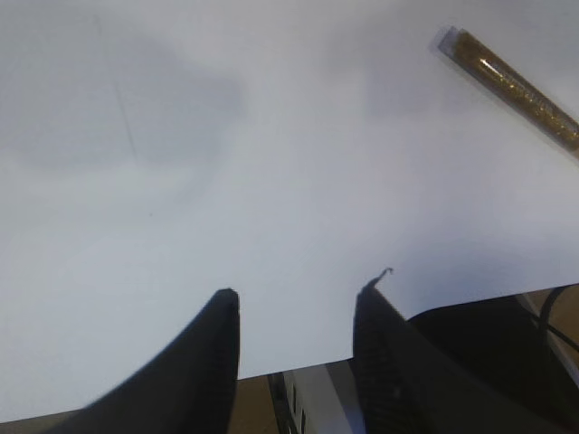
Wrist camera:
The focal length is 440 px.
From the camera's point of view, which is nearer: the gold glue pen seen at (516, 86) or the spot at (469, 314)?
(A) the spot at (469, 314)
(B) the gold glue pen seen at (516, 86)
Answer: (B)
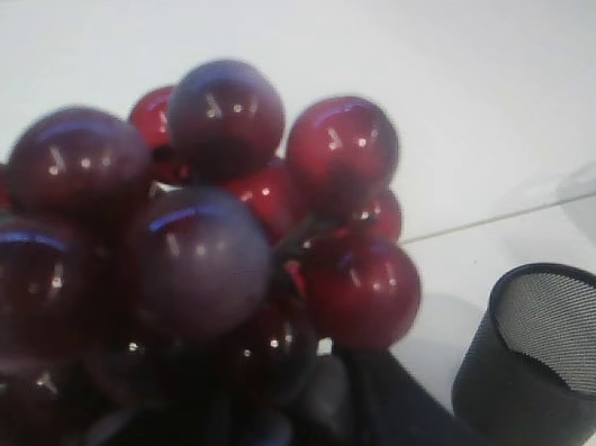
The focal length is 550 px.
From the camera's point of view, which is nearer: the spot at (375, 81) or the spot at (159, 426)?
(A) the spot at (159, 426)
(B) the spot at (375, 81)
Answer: (A)
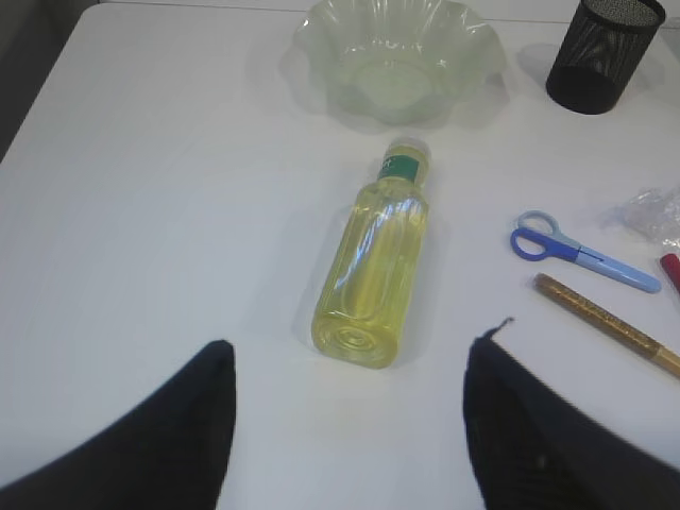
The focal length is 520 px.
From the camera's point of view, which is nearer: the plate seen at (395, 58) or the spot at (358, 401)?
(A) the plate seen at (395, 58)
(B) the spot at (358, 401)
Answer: (B)
